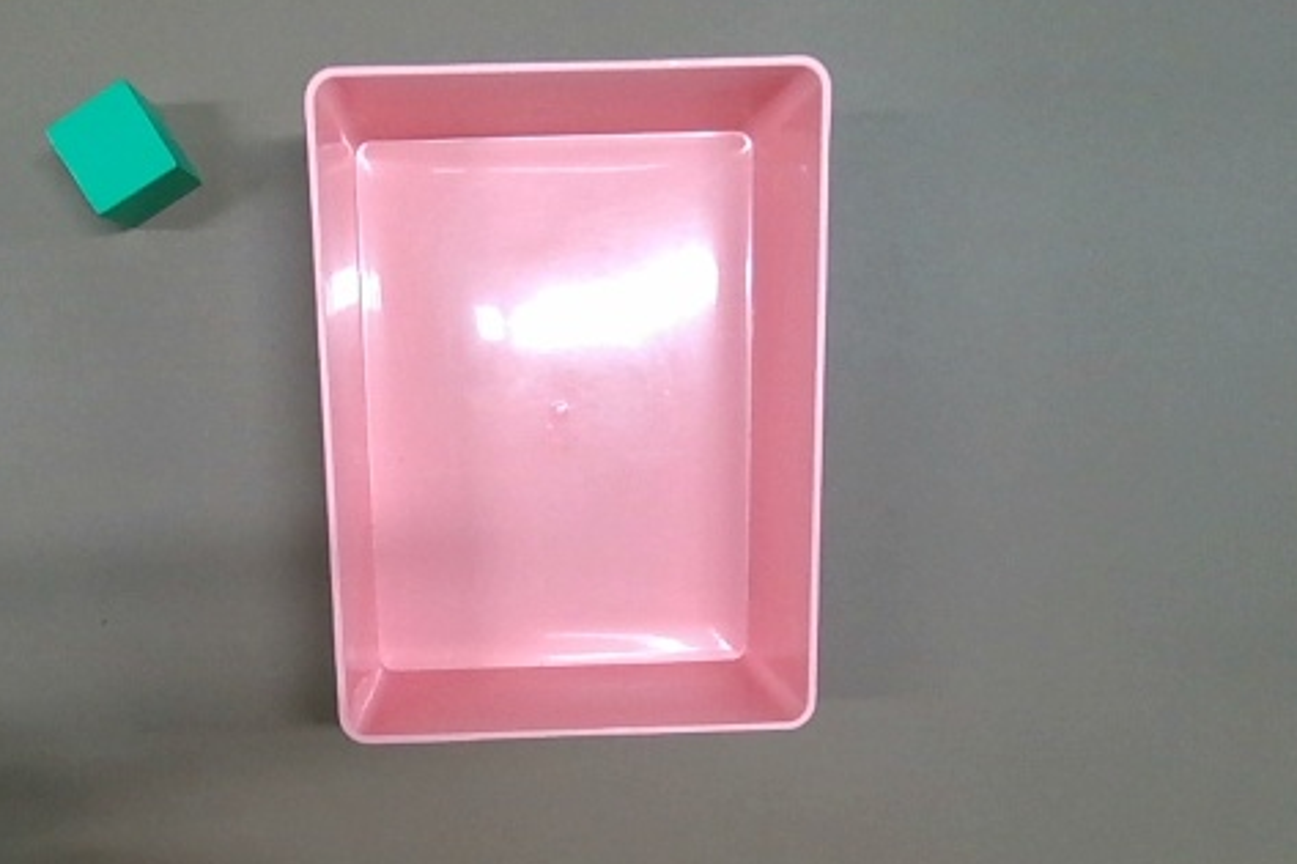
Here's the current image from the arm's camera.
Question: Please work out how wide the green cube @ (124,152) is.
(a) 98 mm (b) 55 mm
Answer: b

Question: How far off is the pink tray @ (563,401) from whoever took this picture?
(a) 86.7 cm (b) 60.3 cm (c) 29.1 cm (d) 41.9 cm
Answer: b

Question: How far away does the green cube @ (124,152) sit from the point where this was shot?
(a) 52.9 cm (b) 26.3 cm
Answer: a

